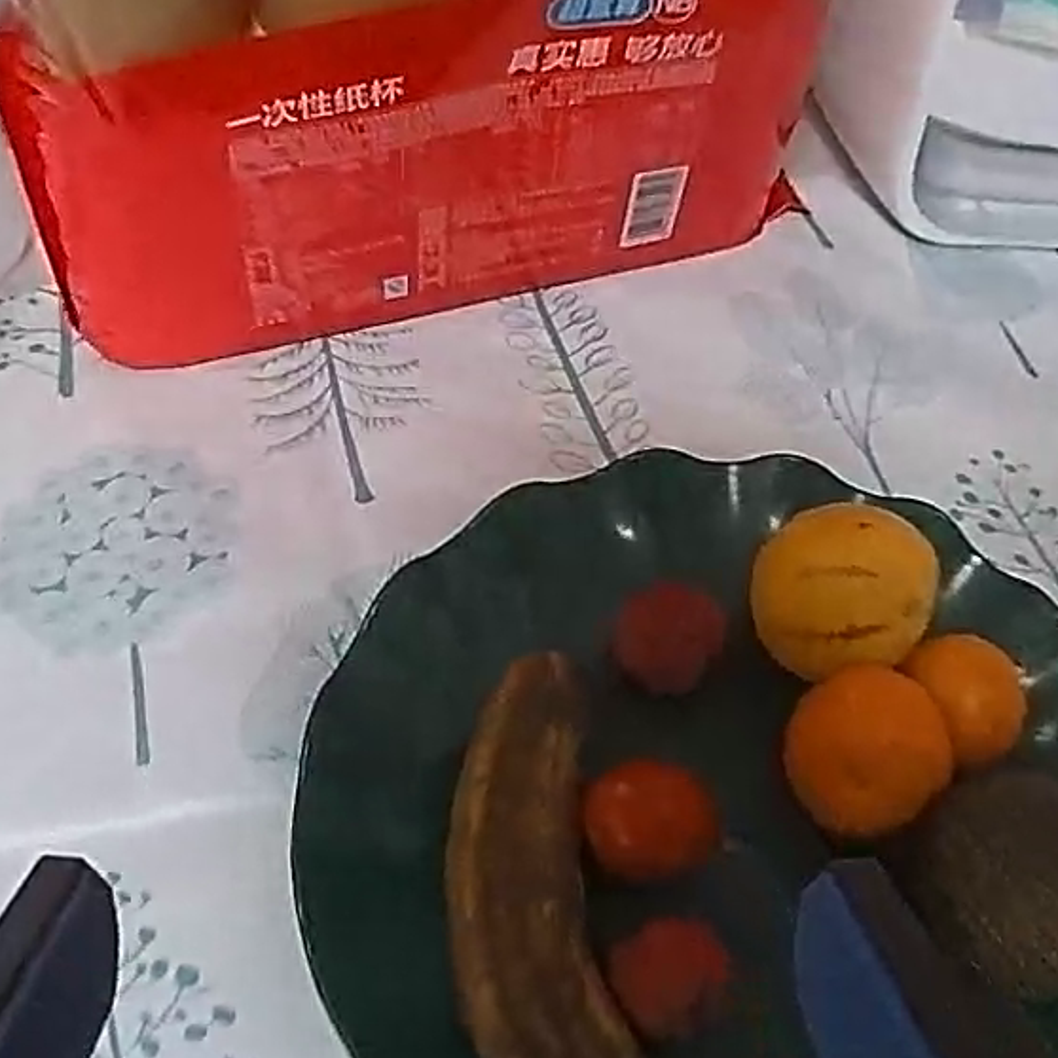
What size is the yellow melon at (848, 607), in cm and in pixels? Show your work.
Physical span: about 4.6 cm
Endpoints: (826, 504), (862, 667)
Apparent span = sqrt((862 - 826)^2 + (667 - 504)^2) = 167 px
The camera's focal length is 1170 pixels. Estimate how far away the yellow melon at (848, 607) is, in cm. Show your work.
Distance from the camera = focal length * physical span / apparent span = 1170 * 4.6 / 167 = 32.2 cm
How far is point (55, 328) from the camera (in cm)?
43.5
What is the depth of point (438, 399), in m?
0.407
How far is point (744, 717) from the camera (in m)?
0.325
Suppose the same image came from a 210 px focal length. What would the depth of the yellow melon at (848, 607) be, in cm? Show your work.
Distance from the camera = focal length * physical span / apparent span = 210 * 4.6 / 167 = 5.8 cm
